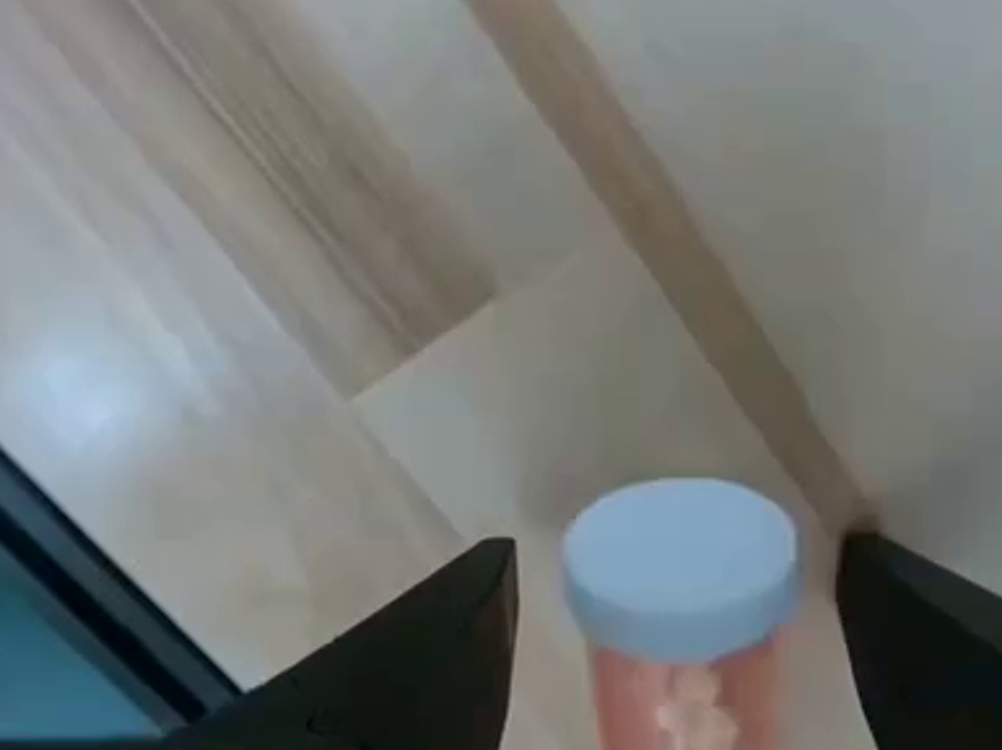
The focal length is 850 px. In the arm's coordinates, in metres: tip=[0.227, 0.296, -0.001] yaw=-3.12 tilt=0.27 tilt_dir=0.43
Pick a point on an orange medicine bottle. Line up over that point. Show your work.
Orange medicine bottle: pixel (673, 712)
Spot straight below the gripper: (691, 575)
Offset right in the image ≈ 0.002 m
Offset up in the image ≈ -0.003 m
Image right, in the arm's axes = (cos(yaw), sin(yaw)) = (cos(-3.12), sin(-3.12)) = (-1.000, -0.022)
Image up, in the arm's axes = (-sin(yaw), cos(yaw)) = (0.022, -1.000)
Move = offset right × image right + offset up × image up = 0.002 × (-1.000, -0.022) + (-0.003) × (0.022, -1.000) = (-0.002, 0.003) m
Goal = tip + move = (0.227, 0.296) + (-0.002, 0.003) = (0.225, 0.299) m
Distance to move = √((-0.002)² + 0.003²) = 0.004 m
Lined up before moving (within 0.02 m)? 0.004 < 0.02, so yes
